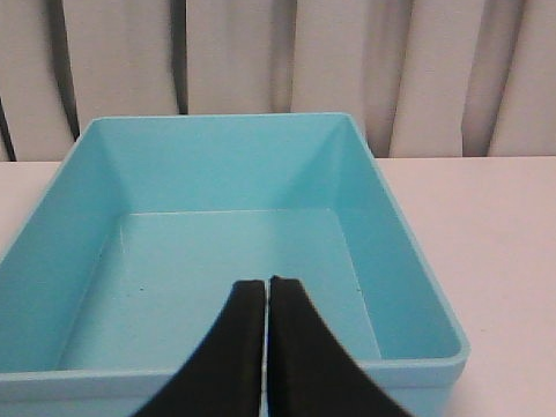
The segment joining the box @ column 200, row 125 and the surface at column 172, row 82 has a length of 0.138 meters.
Looking at the box @ column 200, row 125 and the surface at column 256, row 110, what sits nearer the lens is the box @ column 200, row 125.
The depth at the surface at column 538, row 337 is 0.436 meters.
In camera coordinates, the surface at column 476, row 266 has a depth of 0.509 meters.
In camera coordinates, the surface at column 172, row 82 has a depth of 0.638 meters.
